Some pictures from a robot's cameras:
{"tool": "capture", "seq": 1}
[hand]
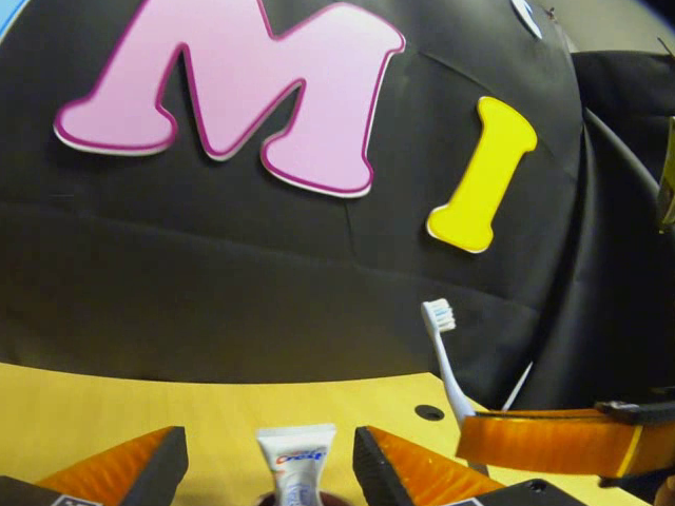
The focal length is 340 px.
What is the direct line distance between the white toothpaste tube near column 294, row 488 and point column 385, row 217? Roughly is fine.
Roughly 37 cm in a straight line.

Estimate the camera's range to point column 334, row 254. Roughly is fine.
I'd estimate 43 cm.

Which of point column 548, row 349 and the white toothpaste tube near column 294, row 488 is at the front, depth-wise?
The white toothpaste tube near column 294, row 488 is nearer.

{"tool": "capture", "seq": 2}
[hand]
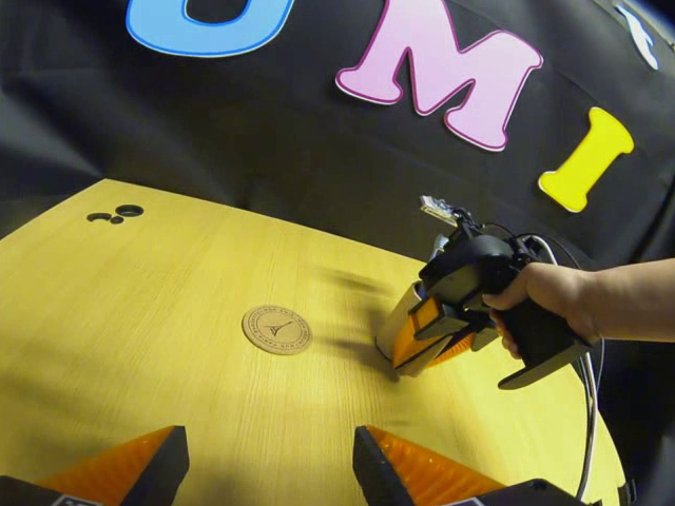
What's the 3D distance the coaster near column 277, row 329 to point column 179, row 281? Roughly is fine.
About 15 cm.

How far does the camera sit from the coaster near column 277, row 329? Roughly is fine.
It's 40 cm away.

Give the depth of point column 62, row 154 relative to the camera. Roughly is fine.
That's 49 cm.

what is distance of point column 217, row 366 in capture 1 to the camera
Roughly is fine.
Around 41 cm.

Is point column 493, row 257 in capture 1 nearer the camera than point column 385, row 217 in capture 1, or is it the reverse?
Point column 385, row 217 in capture 1 is closer.

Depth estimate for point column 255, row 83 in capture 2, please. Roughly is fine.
Maybe 50 cm.

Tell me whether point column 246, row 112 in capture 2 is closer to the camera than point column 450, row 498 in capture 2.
nope

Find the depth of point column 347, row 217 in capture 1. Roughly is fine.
That's 42 cm.

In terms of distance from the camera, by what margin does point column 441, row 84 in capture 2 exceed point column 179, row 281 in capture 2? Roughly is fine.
11 cm.

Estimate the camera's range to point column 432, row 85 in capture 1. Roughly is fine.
43 cm from the camera.

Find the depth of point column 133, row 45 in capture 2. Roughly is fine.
The camera is 40 cm from point column 133, row 45 in capture 2.

